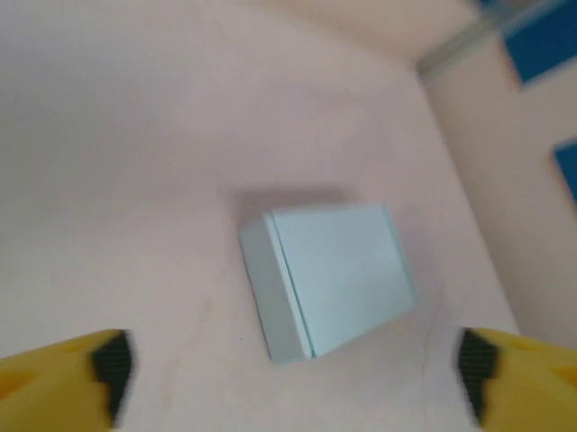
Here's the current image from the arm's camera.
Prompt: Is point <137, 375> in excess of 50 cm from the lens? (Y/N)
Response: N

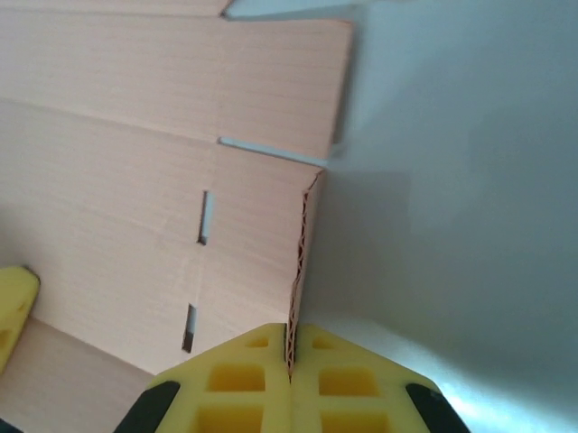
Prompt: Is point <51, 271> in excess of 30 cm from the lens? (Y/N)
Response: N

